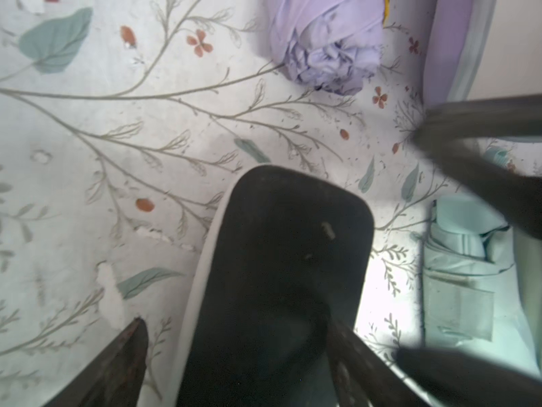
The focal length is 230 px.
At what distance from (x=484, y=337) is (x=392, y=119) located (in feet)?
0.48

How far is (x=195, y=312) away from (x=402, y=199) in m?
0.15

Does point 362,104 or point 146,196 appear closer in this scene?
point 146,196

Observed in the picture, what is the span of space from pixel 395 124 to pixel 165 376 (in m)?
0.20

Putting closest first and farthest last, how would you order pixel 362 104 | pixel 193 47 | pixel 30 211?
1. pixel 30 211
2. pixel 193 47
3. pixel 362 104

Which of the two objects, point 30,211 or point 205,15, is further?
point 205,15

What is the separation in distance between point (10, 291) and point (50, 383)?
0.126 ft

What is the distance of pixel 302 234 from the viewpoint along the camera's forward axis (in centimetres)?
9.5

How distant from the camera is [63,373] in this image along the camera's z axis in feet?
0.27

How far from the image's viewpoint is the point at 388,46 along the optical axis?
0.16 m

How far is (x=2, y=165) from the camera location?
0.239ft

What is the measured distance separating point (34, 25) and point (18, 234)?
77mm

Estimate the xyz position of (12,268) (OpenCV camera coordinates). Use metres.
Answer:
(-0.099, 0.024, 0.074)

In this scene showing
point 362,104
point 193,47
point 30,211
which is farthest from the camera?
point 362,104

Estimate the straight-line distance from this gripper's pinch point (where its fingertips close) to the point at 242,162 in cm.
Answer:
7.3

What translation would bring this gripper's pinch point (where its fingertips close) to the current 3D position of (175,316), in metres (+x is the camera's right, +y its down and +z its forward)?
(-0.033, 0.000, 0.008)

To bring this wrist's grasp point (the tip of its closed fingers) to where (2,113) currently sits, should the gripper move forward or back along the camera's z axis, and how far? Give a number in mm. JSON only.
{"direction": "back", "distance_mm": 22}

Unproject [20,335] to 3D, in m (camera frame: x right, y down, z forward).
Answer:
(-0.097, 0.048, 0.076)

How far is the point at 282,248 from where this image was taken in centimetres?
9.1

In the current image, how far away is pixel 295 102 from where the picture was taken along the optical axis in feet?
0.43

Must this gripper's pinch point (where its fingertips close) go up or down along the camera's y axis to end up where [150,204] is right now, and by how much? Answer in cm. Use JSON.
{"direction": "up", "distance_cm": 4.9}

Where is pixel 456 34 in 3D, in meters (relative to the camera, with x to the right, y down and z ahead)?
(0.102, -0.088, 0.141)

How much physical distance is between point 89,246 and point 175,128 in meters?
0.06

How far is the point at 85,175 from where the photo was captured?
85 millimetres

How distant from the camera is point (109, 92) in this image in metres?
0.09

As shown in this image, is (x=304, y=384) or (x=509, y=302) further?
(x=509, y=302)

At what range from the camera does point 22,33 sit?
75 mm
